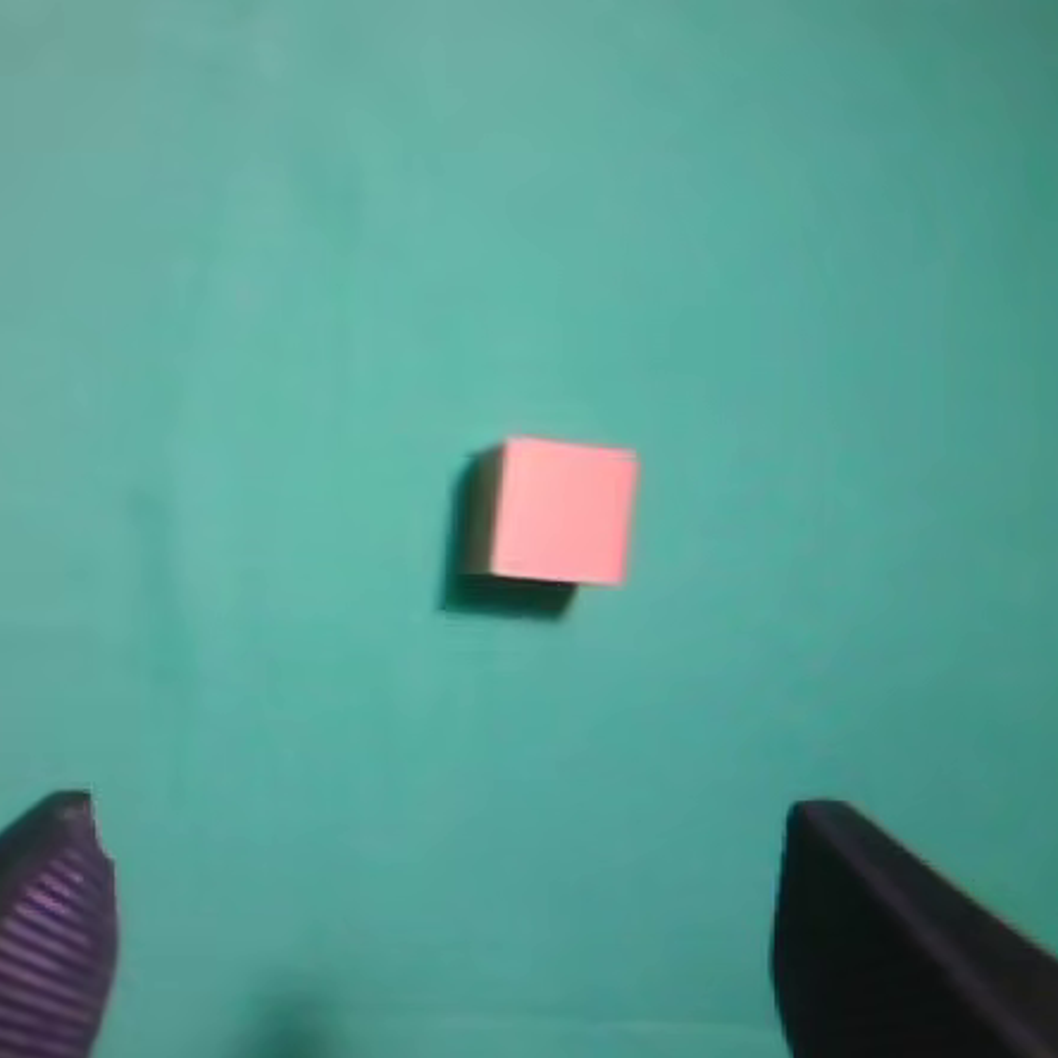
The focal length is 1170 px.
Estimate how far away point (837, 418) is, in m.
0.328
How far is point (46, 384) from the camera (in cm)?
27.2
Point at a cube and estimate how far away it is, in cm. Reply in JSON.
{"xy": [554, 501], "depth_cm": 26.5}
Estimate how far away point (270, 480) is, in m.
0.282
